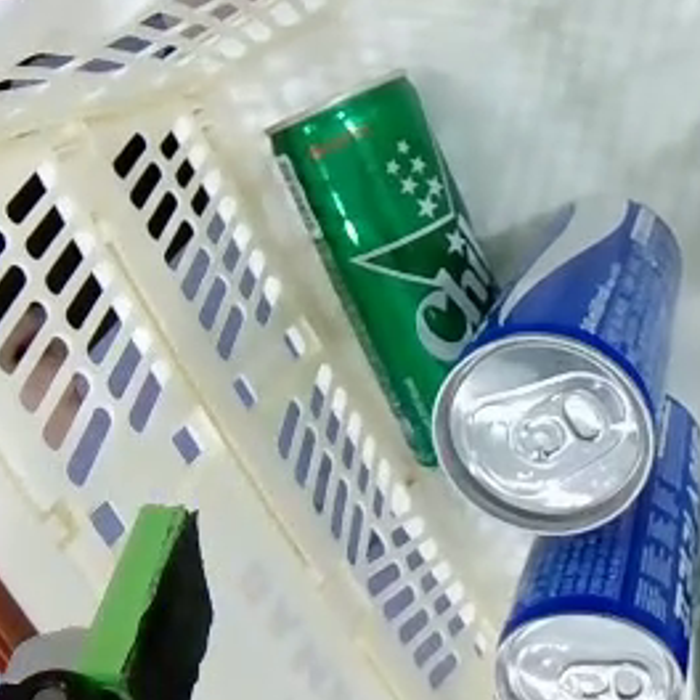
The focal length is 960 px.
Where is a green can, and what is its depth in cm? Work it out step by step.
Location: (380, 266)
Edges: (343, 301), (475, 244)
Size in pixels = √((475 - 343)² + (301 - 244)²) = 144 px
Real size ≈ 4.7 cm
Distance = focal length × real size / size in pixels = 960 × 4.7 / 144 = 31.3 cm
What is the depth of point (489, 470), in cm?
22.4
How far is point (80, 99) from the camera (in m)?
0.26
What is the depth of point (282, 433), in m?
0.32
